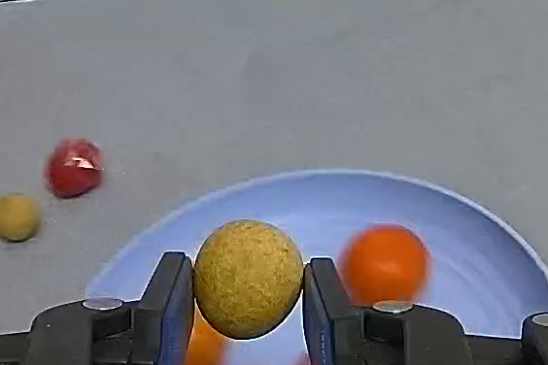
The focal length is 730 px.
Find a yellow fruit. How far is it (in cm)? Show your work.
Pixel: (248, 265)
Opposite edges: (248, 220), (248, 338)
Size in pixels = 338 - 220 = 118 px
Physical size ~ 2.4 cm
Depth = focal length * physical size / size in pixels = 730 * 2.4 / 118 = 14.8 cm
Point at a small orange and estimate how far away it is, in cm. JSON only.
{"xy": [383, 260], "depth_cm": 28.5}
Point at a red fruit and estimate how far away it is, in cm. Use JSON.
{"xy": [75, 169], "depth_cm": 39.1}
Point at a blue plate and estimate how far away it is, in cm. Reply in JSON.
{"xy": [491, 282], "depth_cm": 28.6}
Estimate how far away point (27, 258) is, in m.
0.36
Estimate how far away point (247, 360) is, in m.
0.29
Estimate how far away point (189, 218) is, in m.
0.33
